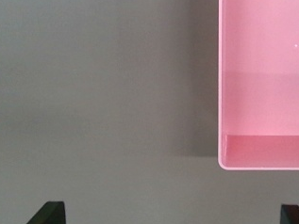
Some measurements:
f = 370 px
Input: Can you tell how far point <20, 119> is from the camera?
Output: 66 cm
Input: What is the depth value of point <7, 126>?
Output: 67 cm
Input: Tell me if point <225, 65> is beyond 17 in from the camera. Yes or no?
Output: Yes
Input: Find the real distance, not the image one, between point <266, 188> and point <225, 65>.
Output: 23 cm
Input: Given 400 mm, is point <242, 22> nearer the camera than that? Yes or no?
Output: No
